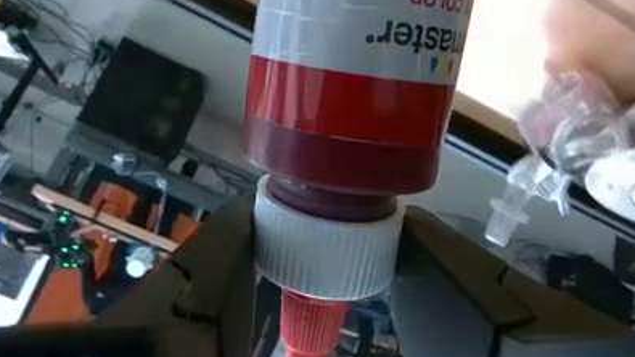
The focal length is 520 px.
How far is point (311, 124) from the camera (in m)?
0.08
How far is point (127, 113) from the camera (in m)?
2.44
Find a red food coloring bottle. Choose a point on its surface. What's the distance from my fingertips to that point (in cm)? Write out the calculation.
Where the fingertips would meet: pixel (327, 221), depth: about 11.0 cm
Red food coloring bottle: pixel (364, 13), depth: about 7.1 cm
Forward = object depth - fingertip depth = 7.1 - 11.0 = -3.9 cm
Right of the fingertips: about 0.1 cm
Down from the fingertips: about -3.5 cm
Distance = sqrt(forward^2 + right^2 + down^2) = sqrt((-3.9)^2 + 0.1^2 + (-3.5)^2) = 5.2 cm
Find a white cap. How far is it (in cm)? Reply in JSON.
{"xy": [322, 245], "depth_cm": 8.3}
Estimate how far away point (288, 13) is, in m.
0.07
